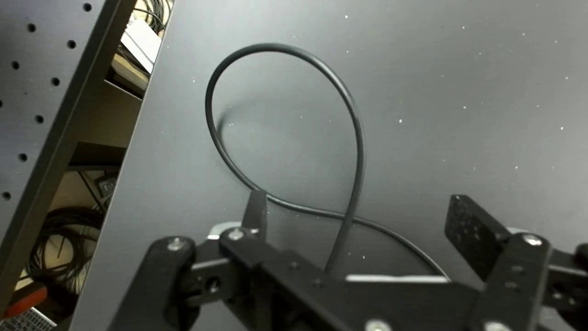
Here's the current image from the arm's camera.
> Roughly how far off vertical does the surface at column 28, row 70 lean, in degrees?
89°
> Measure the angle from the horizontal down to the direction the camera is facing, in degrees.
85°
